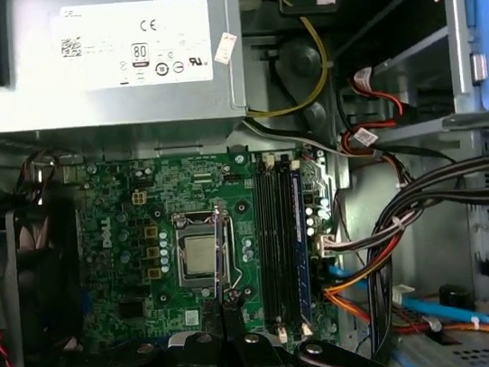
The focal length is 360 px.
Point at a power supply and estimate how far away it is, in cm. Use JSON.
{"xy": [110, 53], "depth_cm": 17.8}
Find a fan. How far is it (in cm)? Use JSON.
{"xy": [29, 270], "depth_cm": 20.2}
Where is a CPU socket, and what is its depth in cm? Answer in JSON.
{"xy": [202, 256], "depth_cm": 31.2}
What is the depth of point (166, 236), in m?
0.32
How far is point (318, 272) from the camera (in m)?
0.30
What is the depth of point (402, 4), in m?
0.23
